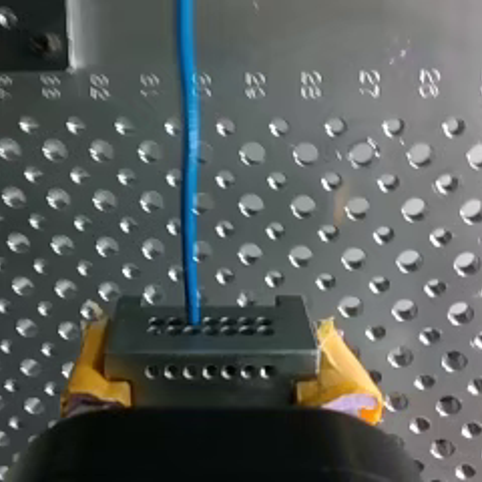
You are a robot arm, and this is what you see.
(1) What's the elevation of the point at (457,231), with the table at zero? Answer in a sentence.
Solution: It's 0.0 cm up.
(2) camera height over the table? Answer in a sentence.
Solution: It's 22.9 cm up.
